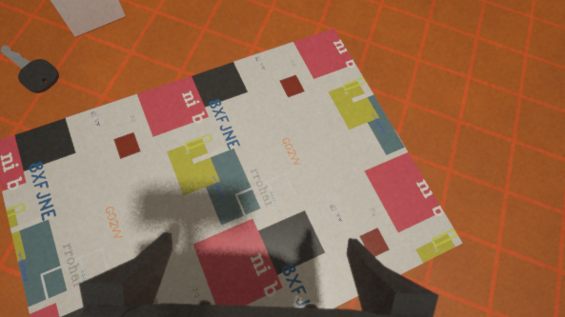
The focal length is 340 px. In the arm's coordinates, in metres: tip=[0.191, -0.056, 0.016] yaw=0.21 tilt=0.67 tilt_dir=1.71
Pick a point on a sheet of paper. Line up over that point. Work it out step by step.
Sheet of paper: pixel (224, 191)
Spot straight below the gripper: (253, 253)
Offset right in the picture ≈ -0.023 m
Offset up in the picture ≈ 0.044 m
Picture right, in the arm's axes = (cos(yaw), sin(yaw)) = (cos(0.21), sin(0.21)) = (0.978, 0.208)
Picture up, in the arm's axes = (-sin(yaw), cos(yaw)) = (-0.208, 0.978)
Move = offset right × picture right + offset up × picture up = -0.023 × (0.978, 0.208) + 0.044 × (-0.208, 0.978) = (-0.032, 0.038) m
New position = tip + move = (0.191, -0.056) + (-0.032, 0.038) = (0.159, -0.018) m
Length of the move = √((-0.032)² + 0.038²) = 0.050 m
Lined up already (within 0.02 m)? 0.050 ≥ 0.02, so no
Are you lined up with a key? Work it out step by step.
Key: pixel (33, 71)
Spot straight below the gripper: (253, 253)
Offset right in the picture ≈ -0.183 m
Offset up in the picture ≈ 0.135 m
Picture right, in the arm's axes = (cos(yaw), sin(yaw)) = (cos(0.21), sin(0.21)) = (0.978, 0.208)
Picture up, in the arm's axes = (-sin(yaw), cos(yaw)) = (-0.208, 0.978)
Move = offset right × picture right + offset up × picture up = -0.183 × (0.978, 0.208) + 0.135 × (-0.208, 0.978) = (-0.207, 0.094) m
New position = tip + move = (0.191, -0.056) + (-0.207, 0.094) = (-0.016, 0.038) m
Length of the move = √((-0.207)² + 0.094²) = 0.227 m
Lined up (within 0.02 m)? 0.227 ≥ 0.02, so no
